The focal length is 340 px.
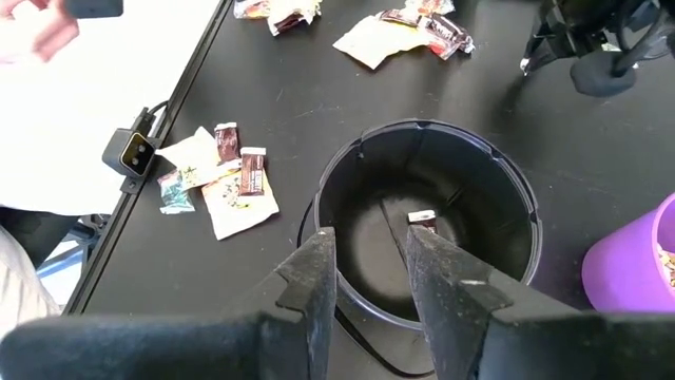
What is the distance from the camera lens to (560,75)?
488mm

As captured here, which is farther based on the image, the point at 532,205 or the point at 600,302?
the point at 600,302

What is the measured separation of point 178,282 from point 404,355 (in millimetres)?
257

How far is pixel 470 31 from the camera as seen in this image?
0.521 metres

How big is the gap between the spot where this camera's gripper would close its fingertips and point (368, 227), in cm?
29.1

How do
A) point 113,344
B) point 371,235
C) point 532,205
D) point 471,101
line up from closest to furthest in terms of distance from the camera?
point 113,344 < point 532,205 < point 371,235 < point 471,101

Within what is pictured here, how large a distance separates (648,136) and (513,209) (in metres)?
0.310

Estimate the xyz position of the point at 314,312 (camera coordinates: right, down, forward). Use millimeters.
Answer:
(-4, 26, 70)

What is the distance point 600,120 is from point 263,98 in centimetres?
46.0

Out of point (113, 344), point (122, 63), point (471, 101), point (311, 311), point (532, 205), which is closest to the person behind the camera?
point (113, 344)

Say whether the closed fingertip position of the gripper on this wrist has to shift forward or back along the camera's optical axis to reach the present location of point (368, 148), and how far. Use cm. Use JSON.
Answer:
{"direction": "forward", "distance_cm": 20.5}

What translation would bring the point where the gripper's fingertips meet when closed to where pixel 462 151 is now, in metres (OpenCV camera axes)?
(0.108, -0.053, 0.213)

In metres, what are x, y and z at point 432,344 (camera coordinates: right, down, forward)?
(0.024, 0.039, 0.086)

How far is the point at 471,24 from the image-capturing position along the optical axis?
1.725ft

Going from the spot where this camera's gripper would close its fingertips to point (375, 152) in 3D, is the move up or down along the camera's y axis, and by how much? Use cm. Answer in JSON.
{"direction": "up", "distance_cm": 5.2}

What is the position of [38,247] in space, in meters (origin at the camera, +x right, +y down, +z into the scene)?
(-0.612, 0.122, 0.697)

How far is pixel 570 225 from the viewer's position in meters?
0.403

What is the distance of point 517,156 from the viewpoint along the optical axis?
0.438 m

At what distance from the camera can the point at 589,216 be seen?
1.333 feet

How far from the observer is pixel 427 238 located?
95mm

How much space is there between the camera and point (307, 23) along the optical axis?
0.530 meters

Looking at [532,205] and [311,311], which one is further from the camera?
[532,205]

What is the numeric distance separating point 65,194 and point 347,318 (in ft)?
1.957

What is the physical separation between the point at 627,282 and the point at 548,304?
344 millimetres

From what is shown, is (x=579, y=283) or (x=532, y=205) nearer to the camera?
(x=532, y=205)

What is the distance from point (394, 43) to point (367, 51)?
0.041m

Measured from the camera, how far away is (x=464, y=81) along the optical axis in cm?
48.4
